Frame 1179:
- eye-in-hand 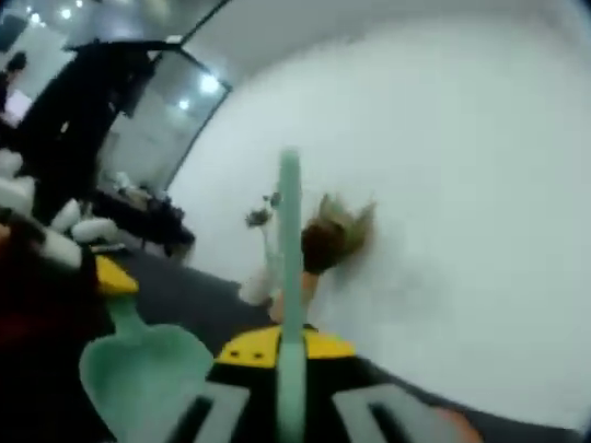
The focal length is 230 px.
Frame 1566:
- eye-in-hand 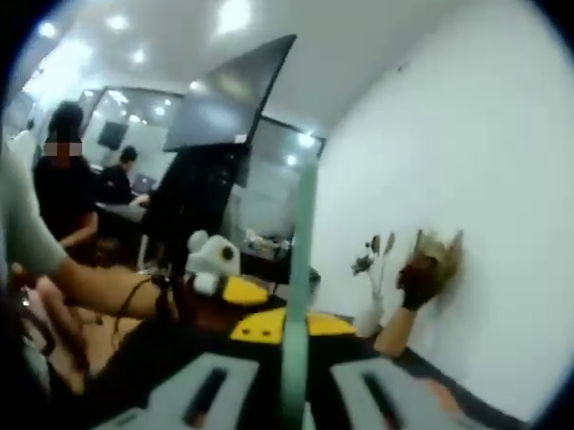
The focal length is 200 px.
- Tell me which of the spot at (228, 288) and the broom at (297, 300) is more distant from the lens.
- The spot at (228, 288).
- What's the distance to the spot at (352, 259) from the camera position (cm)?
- 102.1 cm.
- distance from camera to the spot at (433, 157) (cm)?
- 60.6 cm.
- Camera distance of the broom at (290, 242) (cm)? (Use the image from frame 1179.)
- 8.5 cm.
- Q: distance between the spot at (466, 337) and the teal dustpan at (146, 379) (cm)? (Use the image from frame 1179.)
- 55.7 cm.
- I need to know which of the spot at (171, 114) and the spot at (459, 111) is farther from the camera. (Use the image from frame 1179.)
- The spot at (171, 114).
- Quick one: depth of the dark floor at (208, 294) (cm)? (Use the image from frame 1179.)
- 46.6 cm.
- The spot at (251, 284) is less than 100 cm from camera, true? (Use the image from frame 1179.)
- Yep.
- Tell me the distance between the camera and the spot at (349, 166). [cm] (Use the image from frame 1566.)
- 151.0 cm.
